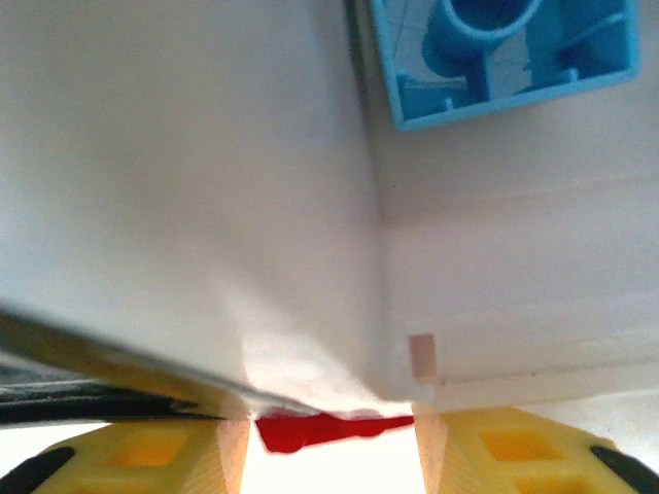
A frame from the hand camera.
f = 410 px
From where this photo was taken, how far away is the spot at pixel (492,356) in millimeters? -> about 92mm
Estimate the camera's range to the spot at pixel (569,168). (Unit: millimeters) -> about 80mm
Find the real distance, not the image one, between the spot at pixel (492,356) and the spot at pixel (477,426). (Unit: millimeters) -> about 25mm
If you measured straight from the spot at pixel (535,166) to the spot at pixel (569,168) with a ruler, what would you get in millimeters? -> about 7mm
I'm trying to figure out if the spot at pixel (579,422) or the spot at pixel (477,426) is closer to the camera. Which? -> the spot at pixel (477,426)
